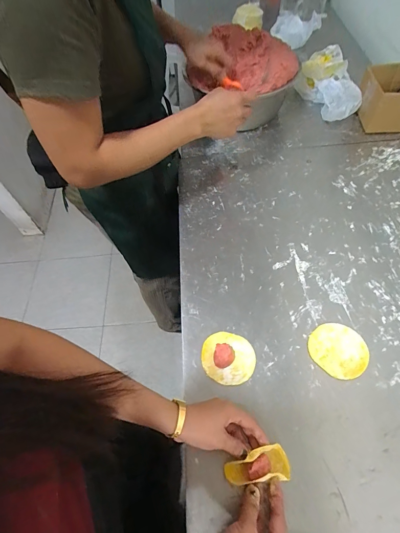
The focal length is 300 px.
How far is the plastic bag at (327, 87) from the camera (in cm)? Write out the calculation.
Edges: (312, 54), (344, 119)
Physical span ≈ 19.5 cm
Apparent span = √((344 − 312)² + (119 − 54)²) = 72 px
Distance from the camera = focal length × physical span / apparent span = 300 × 19.5 / 72 = 81.2 cm
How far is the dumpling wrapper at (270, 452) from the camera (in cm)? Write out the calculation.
Edges: (223, 468), (289, 461)
Physical span ≈ 8.8 cm
Apparent span = √((289 − 223)² + (468 − 461)²) = 66 px
Distance from the camera = focal length × physical span / apparent span = 300 × 8.8 / 66 = 40.0 cm
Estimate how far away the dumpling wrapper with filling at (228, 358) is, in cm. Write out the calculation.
Edges: (200, 358), (256, 358)
Physical span ≈ 9.1 cm
Apparent span = 256 − 200 = 56 px
Distance from the camera = focal length × physical span / apparent span = 300 × 9.1 / 56 = 48.8 cm
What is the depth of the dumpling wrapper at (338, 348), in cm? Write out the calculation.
Edges: (308, 352), (369, 352)
Physical span ≈ 10.1 cm
Apparent span = 369 − 308 = 61 px
Distance from the camera = focal length × physical span / apparent span = 300 × 10.1 / 61 = 49.7 cm
